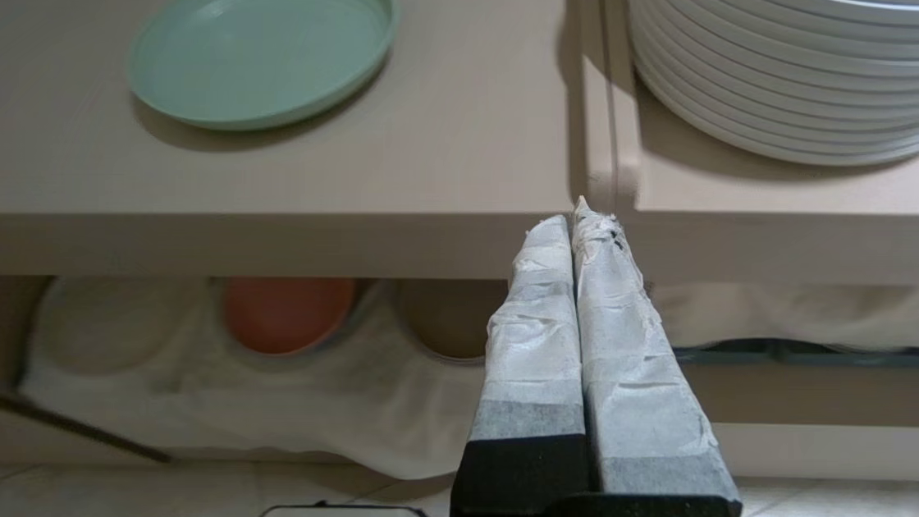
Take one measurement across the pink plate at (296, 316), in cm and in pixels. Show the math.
True size ≈ 16.6 cm
Edges: (224, 316), (344, 317)
Size in the image = sqrt((344 - 224)^2 + (317 - 316)^2) = 120 px
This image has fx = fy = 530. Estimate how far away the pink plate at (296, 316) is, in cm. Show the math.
Distance = focal length * true size / size in the image = 530 * 16.6 / 120 = 73.3 cm
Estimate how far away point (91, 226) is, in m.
0.321
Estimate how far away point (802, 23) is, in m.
0.238
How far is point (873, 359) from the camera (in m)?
0.717
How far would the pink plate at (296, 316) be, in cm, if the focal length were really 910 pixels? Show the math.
Distance = focal length * true size / size in the image = 910 * 16.6 / 120 = 125.9 cm
